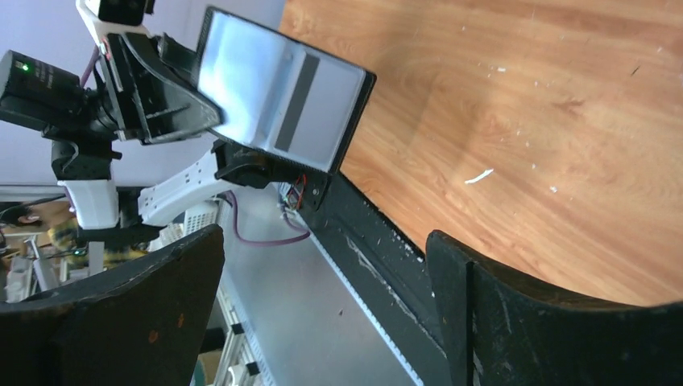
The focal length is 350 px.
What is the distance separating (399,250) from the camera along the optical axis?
0.440 meters

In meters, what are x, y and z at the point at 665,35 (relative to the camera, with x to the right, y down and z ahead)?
(0.229, -0.109, 0.241)

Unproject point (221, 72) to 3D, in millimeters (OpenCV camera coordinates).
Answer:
(-98, -99, 288)

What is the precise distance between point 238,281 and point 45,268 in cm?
38.7

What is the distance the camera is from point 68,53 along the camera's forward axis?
61.8cm

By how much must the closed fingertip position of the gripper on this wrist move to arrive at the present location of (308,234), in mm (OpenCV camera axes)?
(-45, 57, 445)

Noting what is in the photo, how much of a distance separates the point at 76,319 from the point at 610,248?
1.075 ft

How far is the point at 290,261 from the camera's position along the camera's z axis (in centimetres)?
66.1

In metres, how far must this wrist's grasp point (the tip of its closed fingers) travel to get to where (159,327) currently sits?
0.072

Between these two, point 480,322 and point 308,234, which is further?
point 308,234

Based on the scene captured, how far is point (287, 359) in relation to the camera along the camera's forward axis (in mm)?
668

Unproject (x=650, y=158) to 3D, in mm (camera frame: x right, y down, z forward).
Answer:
(224, -23, 246)

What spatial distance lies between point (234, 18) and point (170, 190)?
385 mm

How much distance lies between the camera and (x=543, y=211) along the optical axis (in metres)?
0.303

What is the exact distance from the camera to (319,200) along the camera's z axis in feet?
1.890

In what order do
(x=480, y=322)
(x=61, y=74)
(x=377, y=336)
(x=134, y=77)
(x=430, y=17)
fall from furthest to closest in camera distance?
1. (x=377, y=336)
2. (x=430, y=17)
3. (x=61, y=74)
4. (x=134, y=77)
5. (x=480, y=322)

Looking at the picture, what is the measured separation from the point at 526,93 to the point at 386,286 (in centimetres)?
27.8

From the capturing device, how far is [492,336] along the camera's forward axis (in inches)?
3.21

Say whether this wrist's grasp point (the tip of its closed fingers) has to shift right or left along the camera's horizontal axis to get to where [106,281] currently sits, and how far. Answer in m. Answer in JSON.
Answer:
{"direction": "left", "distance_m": 0.052}

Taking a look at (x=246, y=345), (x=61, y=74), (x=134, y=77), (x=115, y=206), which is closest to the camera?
(x=134, y=77)

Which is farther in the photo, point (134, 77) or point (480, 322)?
point (134, 77)

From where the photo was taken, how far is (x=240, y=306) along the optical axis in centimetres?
86.1

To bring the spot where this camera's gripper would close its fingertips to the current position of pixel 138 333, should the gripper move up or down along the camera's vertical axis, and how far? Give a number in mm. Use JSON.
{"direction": "down", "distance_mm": 18}

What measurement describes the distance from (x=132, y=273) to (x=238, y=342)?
2.772 feet

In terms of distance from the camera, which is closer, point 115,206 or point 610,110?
point 610,110

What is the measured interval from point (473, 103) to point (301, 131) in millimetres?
186

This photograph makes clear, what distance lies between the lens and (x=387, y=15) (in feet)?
1.509
